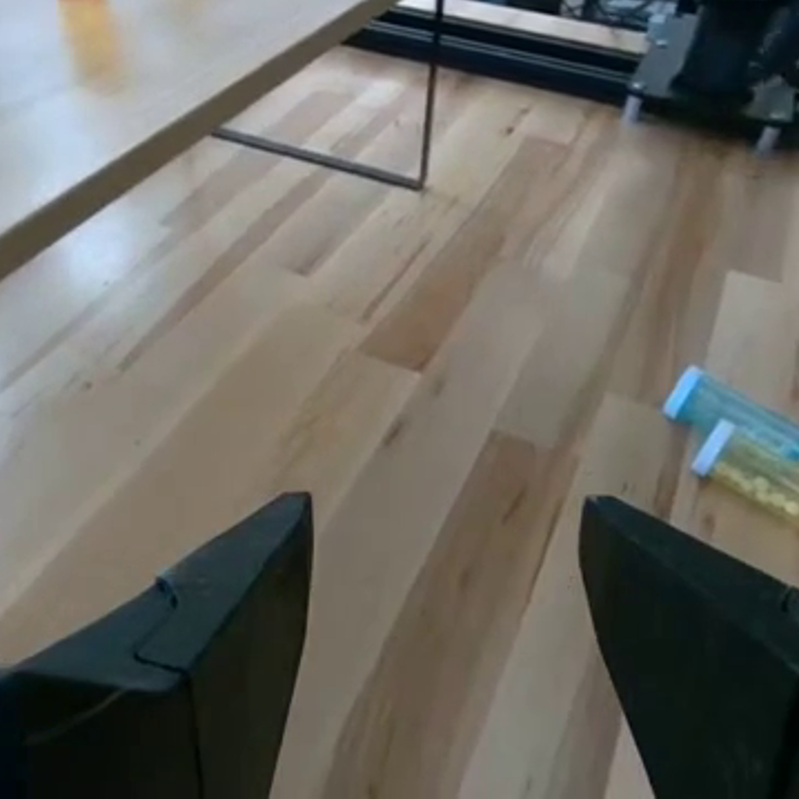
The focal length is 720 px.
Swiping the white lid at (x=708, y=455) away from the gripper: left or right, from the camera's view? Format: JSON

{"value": "right"}

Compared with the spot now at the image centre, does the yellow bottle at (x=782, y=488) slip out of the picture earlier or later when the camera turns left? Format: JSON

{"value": "earlier"}

